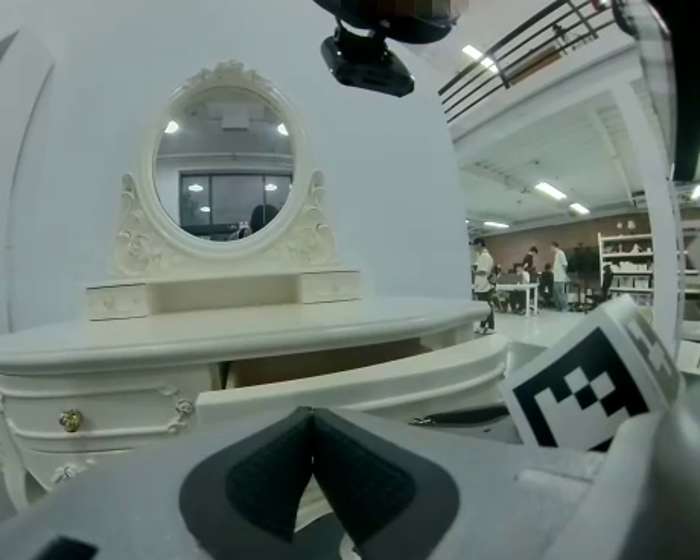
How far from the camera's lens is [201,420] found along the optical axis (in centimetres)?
13.5

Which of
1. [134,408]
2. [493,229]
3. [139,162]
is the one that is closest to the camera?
[134,408]

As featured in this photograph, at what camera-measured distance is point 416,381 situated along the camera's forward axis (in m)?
0.206

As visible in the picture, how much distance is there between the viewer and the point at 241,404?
14.9 cm

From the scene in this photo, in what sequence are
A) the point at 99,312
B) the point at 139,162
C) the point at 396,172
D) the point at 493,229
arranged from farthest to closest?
the point at 493,229
the point at 396,172
the point at 139,162
the point at 99,312

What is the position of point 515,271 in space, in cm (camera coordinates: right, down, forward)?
(406.9, -25.4, 523.2)

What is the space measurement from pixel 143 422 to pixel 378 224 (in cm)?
80.7

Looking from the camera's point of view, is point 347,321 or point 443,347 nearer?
point 347,321

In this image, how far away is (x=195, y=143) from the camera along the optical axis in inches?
22.38

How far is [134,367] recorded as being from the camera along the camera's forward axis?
0.587 feet

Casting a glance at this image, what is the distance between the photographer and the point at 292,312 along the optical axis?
41.0 centimetres

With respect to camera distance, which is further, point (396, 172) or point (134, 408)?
point (396, 172)

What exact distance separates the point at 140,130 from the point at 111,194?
0.224 m

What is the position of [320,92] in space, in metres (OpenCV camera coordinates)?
(-0.084, -0.711, 0.737)

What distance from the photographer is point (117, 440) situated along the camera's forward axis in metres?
0.158

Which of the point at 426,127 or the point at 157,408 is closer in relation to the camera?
the point at 157,408

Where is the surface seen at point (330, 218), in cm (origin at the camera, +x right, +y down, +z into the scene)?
(-5.7, -19.7, 72.1)

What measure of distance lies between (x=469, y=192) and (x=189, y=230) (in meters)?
5.070

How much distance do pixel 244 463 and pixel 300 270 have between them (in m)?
0.522

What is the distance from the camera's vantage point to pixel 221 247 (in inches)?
22.27

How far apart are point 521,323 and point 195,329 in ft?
17.784

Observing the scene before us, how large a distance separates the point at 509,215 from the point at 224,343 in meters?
6.175

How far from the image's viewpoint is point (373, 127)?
836 millimetres
